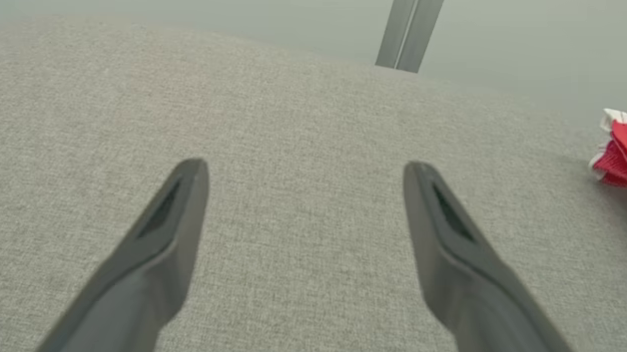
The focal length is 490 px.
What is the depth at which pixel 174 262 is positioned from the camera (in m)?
0.08

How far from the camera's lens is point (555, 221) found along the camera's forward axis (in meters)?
0.31

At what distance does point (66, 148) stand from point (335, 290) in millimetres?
180

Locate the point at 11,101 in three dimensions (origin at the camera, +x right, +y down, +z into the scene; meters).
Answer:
(-0.205, -0.051, 0.315)

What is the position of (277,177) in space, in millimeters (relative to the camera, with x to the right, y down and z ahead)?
(-22, 0, 293)

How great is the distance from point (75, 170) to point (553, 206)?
0.30 metres

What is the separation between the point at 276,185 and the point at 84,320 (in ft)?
0.72

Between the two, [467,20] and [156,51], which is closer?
[156,51]

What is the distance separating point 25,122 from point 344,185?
0.21m

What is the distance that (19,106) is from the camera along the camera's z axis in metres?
0.31

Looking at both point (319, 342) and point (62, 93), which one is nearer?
point (319, 342)

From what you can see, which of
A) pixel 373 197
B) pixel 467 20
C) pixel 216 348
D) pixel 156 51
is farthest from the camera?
pixel 467 20

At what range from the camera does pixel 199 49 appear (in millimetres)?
434

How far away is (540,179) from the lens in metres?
0.35

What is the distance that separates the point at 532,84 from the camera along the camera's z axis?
0.80m

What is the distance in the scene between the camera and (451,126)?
1.272 ft

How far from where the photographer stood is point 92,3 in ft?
2.53

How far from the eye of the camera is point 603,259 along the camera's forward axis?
0.953ft

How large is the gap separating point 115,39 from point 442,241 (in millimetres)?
419

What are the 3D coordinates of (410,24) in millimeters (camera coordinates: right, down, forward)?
(154, -241, 759)

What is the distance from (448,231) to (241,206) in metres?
0.19

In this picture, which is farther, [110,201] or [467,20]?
[467,20]

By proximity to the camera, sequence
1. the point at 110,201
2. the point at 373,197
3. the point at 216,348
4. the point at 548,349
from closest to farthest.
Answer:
the point at 548,349 < the point at 216,348 < the point at 110,201 < the point at 373,197
